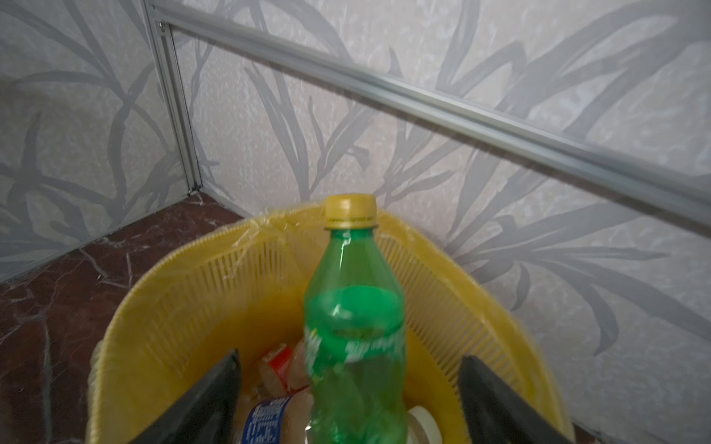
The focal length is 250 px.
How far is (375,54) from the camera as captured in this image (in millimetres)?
360

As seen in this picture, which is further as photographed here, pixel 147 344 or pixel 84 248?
pixel 84 248

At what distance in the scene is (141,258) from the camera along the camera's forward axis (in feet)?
1.72

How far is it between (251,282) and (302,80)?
1.143 feet

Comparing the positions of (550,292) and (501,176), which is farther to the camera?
(550,292)

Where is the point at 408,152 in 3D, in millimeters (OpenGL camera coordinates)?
(100, 107, -402)

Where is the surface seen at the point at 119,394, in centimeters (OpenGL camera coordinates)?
(-11.7, -8.3, -12.9)

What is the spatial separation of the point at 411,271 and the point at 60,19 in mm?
692

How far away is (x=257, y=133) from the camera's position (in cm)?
55.2

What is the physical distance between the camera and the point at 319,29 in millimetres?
384

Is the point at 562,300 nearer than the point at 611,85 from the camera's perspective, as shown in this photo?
No

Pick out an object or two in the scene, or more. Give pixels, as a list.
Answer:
- green bottle (356, 307)

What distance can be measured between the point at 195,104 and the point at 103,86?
161 millimetres

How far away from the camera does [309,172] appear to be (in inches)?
20.84

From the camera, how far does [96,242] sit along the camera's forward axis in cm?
53.2

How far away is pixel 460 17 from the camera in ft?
0.97

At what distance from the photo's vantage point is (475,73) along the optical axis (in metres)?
0.31

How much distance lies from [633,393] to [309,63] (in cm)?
70.5
